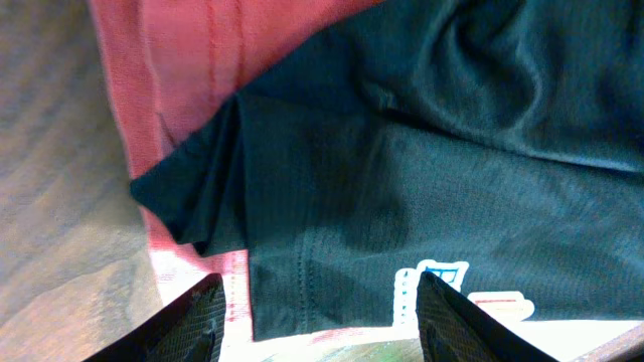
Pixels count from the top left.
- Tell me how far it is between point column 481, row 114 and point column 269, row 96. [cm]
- About 4.9 cm, straight-line.
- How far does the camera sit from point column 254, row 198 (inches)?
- 3.1 in from the camera.
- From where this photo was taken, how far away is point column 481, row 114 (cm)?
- Point column 481, row 114 sits about 7.5 cm away.
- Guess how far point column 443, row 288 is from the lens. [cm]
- Roughly 8.4 cm from the viewpoint.
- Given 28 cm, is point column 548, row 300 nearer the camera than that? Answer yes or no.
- yes
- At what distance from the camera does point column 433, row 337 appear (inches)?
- I'd estimate 3.2 in.
